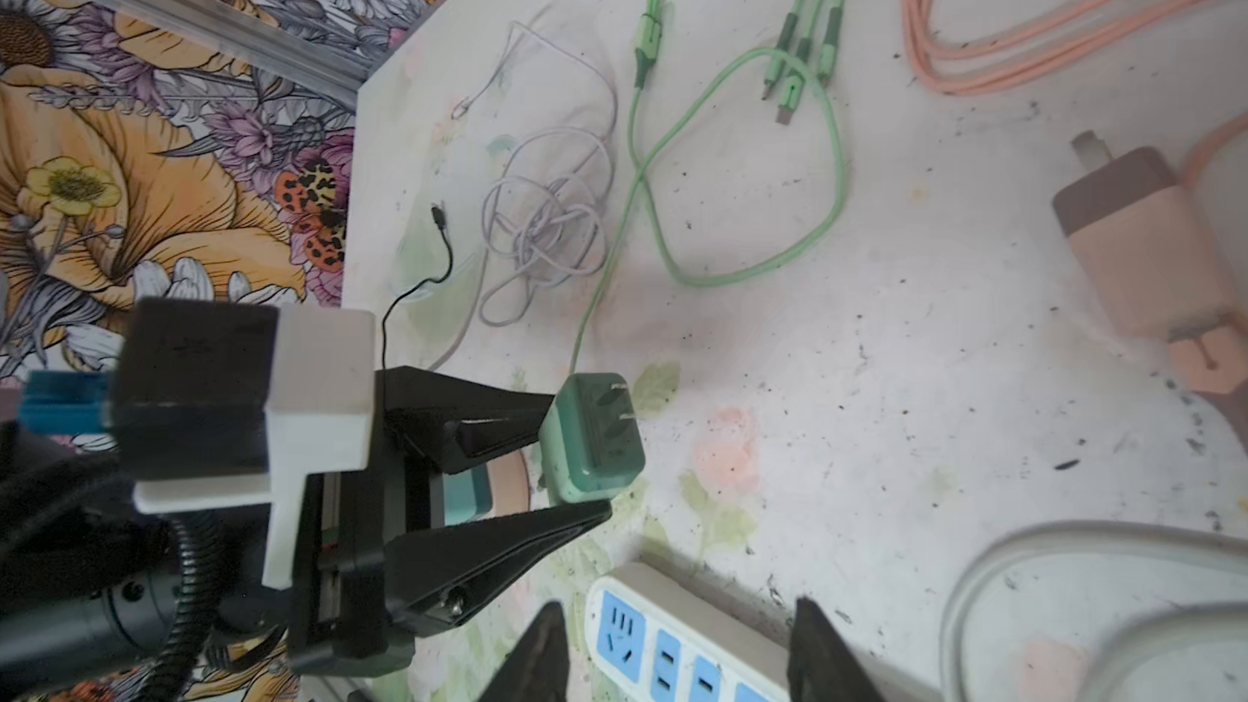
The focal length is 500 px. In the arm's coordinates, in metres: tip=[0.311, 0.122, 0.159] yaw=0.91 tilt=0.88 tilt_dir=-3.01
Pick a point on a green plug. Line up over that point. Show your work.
Green plug: at (590, 443)
Spot straight below the gripper: (918, 503)
Offset right in the picture ≈ -0.085 m
Offset up in the picture ≈ 0.024 m
Picture right, in the arm's axes = (cos(yaw), sin(yaw)) = (cos(0.91), sin(0.91)) = (0.614, 0.790)
Picture up, in the arm's axes = (-sin(yaw), cos(yaw)) = (-0.790, 0.614)
Move = offset right × picture right + offset up × picture up = -0.085 × (0.614, 0.790) + 0.024 × (-0.790, 0.614) = (-0.071, -0.052) m
New position = tip + move = (0.311, 0.122) + (-0.071, -0.052) = (0.240, 0.070) m
Length of the move = √((-0.071)² + (-0.052)²) = 0.088 m
Lined up before the move (within 0.02 m)? 0.088 ≥ 0.02, so no
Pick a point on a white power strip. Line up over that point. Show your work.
White power strip: at (703, 672)
Spot straight below the gripper: (918, 503)
Offset right in the picture ≈ -0.090 m
Offset up in the picture ≈ -0.080 m
Picture right, in the arm's axes = (cos(yaw), sin(yaw)) = (cos(0.91), sin(0.91)) = (0.614, 0.790)
Picture up, in the arm's axes = (-sin(yaw), cos(yaw)) = (-0.790, 0.614)
Move = offset right × picture right + offset up × picture up = -0.090 × (0.614, 0.790) + (-0.080) × (-0.790, 0.614) = (0.008, -0.120) m
New position = tip + move = (0.311, 0.122) + (0.008, -0.120) = (0.319, 0.002) m
Length of the move = √(0.008² + (-0.120)²) = 0.120 m
Lined up before the move (within 0.02 m)? 0.120 ≥ 0.02, so no
